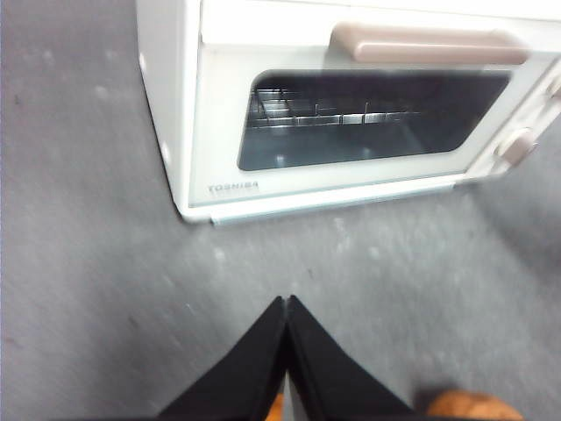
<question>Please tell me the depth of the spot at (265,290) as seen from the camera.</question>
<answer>~32.6 centimeters</answer>
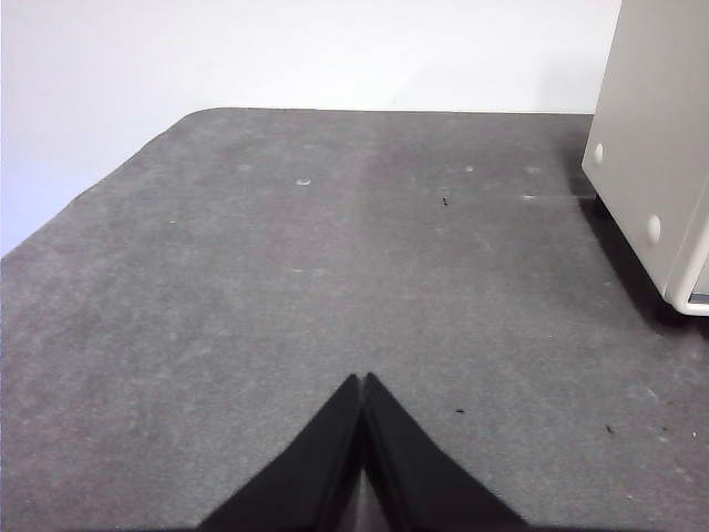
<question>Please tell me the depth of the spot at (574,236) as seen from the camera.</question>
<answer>~41.1 centimeters</answer>
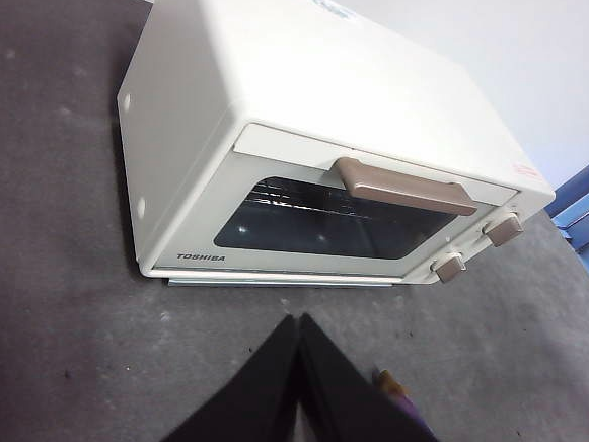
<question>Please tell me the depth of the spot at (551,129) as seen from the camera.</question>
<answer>~116.2 centimeters</answer>
